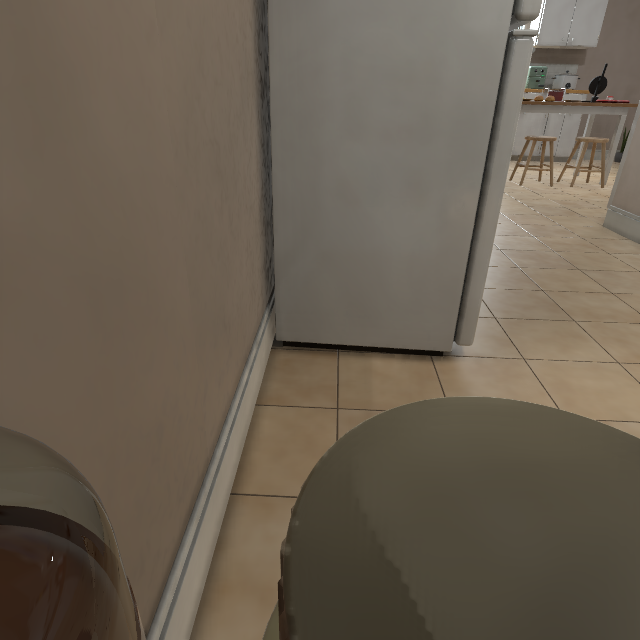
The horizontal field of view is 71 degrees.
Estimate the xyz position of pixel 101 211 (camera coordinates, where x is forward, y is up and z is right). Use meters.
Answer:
(0.406, 0.099, -0.199)

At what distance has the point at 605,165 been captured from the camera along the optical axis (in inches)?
178.91

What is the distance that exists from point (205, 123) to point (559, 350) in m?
1.33

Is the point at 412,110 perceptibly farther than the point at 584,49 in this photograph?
No

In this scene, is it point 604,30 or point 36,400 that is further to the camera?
point 604,30

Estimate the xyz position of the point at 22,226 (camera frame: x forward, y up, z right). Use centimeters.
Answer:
(30.5, 6.4, -20.4)

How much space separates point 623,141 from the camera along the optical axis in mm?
6354

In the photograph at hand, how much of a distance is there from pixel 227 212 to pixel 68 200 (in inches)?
20.92

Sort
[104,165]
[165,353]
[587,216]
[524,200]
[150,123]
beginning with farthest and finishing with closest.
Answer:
1. [524,200]
2. [587,216]
3. [165,353]
4. [150,123]
5. [104,165]

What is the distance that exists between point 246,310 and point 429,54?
755mm

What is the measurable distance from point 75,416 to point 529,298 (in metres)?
1.88

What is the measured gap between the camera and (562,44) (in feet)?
19.02

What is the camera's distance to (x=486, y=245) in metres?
1.25

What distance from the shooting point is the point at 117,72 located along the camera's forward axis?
425mm

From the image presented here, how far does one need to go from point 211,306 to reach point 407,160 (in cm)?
69.5

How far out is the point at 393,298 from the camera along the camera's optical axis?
1.35m

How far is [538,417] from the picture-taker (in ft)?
0.25

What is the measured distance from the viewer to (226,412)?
93.2 cm

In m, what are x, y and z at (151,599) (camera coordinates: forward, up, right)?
(0.561, -0.353, -0.213)

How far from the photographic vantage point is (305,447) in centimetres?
105.4

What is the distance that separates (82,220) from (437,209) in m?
1.01

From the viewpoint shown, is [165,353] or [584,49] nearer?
[165,353]

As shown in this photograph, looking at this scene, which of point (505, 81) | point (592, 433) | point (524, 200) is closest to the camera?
point (592, 433)
